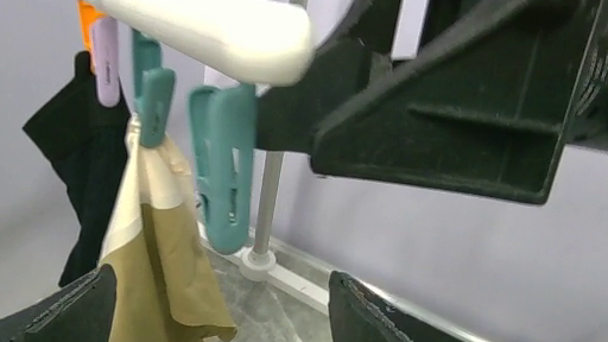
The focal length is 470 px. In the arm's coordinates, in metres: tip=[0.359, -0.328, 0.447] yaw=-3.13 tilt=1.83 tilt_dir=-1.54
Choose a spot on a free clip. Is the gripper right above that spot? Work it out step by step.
Free clip: pixel (223, 162)
Going straight down, the gripper lands: below the picture
Gap right in the picture ≈ -0.003 m
Gap up in the picture ≈ 0.028 m
Picture right, in the arm's axes = (cos(yaw), sin(yaw)) = (cos(-3.13), sin(-3.13)) = (-1.000, -0.012)
Picture up, in the arm's axes = (-sin(yaw), cos(yaw)) = (0.012, -1.000)
Move = gap right × picture right + gap up × picture up = -0.003 × (-1.000, -0.012) + 0.028 × (0.012, -1.000) = (0.003, -0.028) m
New position = tip + move = (0.359, -0.328) + (0.003, -0.028) = (0.362, -0.356) m
Distance to move = √(0.003² + (-0.028)²) = 0.028 m
Lined up (within 0.02 m)? 0.028 ≥ 0.02, so no
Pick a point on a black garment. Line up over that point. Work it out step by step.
Black garment: pixel (82, 151)
Going straight down, the gripper lands: below the picture
Gap right in the picture ≈ -0.117 m
Gap up in the picture ≈ 0.231 m
Picture right, in the arm's axes = (cos(yaw), sin(yaw)) = (cos(-3.13), sin(-3.13)) = (-1.000, -0.012)
Picture up, in the arm's axes = (-sin(yaw), cos(yaw)) = (0.012, -1.000)
Move = gap right × picture right + gap up × picture up = -0.117 × (-1.000, -0.012) + 0.231 × (0.012, -1.000) = (0.120, -0.230) m
New position = tip + move = (0.359, -0.328) + (0.120, -0.230) = (0.479, -0.558) m
Distance to move = √(0.120² + (-0.230)²) = 0.259 m
Lined up to begin with (within 0.02 m)? 0.259 ≥ 0.02, so no
